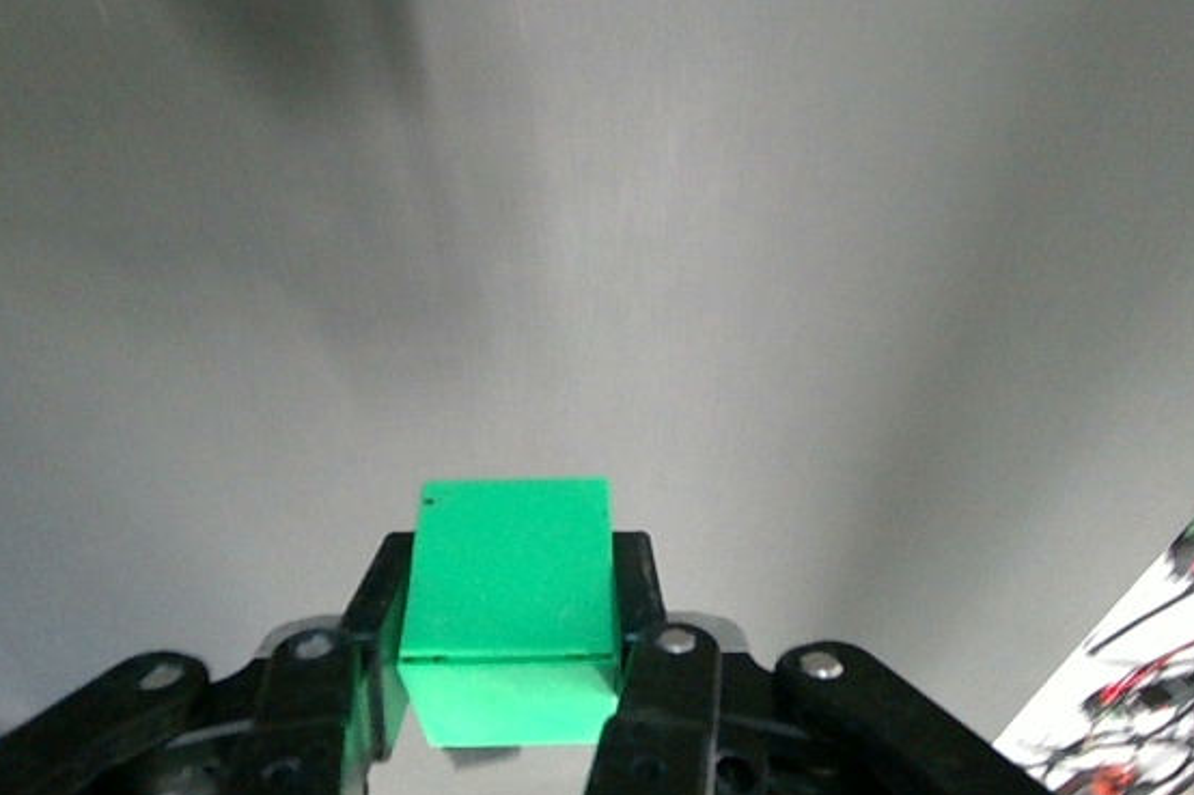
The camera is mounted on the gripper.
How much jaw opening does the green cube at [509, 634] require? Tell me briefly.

The estimated width of the green cube at [509, 634] is 1.3 in.

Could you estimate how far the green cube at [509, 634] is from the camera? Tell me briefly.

From where the picture was taken, the green cube at [509, 634] is about 5.1 in away.

